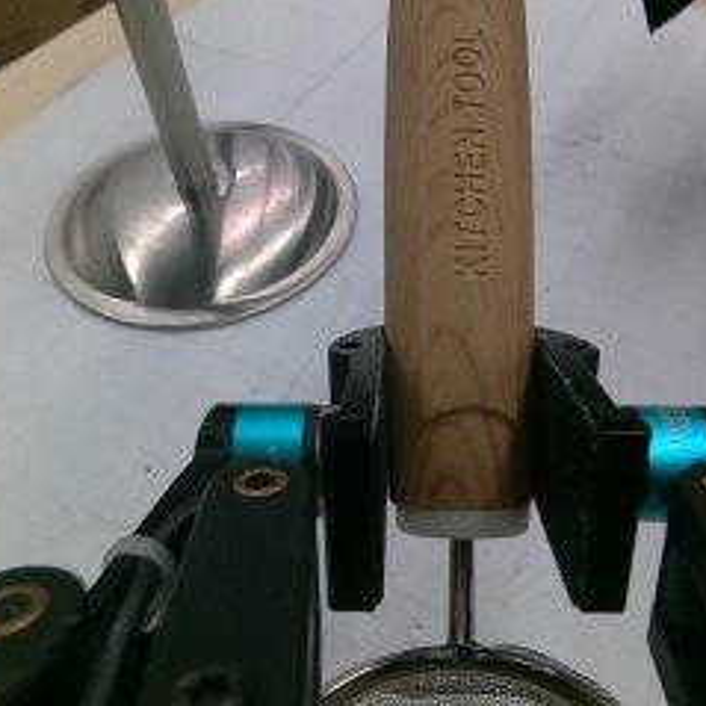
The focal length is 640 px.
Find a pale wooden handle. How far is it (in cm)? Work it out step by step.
Pixel: (459, 323)
Edges: (388, 254), (530, 254)
Apparent size = 530 - 388 = 142 px
Real size ≈ 2.0 cm
Distance = focal length × real size / apparent size = 640 × 2.0 / 142 = 9.0 cm
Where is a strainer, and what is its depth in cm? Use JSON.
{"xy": [459, 672], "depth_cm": 9.1}
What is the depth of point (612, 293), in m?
0.290
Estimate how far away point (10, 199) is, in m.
0.323
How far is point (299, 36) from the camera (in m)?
0.426
